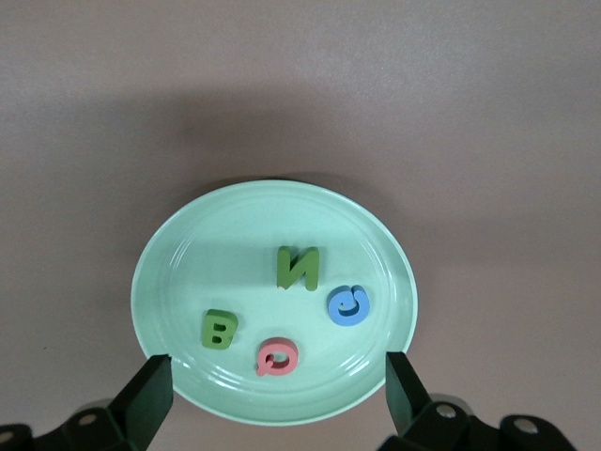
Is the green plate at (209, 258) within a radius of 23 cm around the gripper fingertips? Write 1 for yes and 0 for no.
1
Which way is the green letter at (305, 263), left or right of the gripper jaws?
right
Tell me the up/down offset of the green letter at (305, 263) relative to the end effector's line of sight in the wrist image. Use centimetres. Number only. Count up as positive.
2.3
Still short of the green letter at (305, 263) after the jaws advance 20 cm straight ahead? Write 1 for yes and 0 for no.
0
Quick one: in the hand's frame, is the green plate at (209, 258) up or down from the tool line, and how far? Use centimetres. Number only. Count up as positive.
2.5
